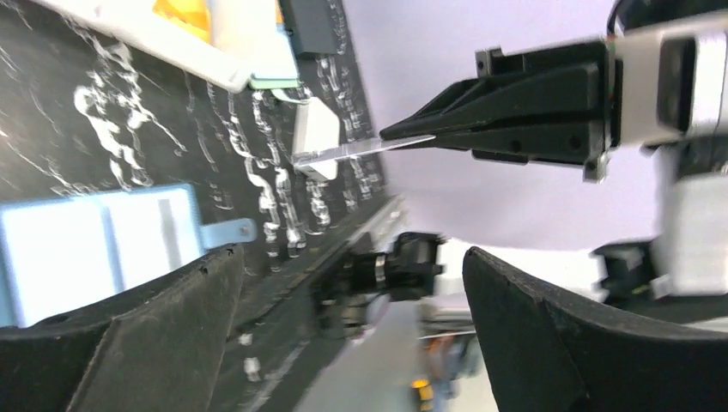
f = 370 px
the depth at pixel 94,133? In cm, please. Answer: 27.0 cm
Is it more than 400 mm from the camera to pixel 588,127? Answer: No
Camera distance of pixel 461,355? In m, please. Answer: 0.787 m
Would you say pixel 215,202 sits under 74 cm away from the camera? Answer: Yes
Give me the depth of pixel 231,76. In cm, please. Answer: 35.2 cm
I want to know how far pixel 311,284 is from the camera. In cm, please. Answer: 49.3 cm
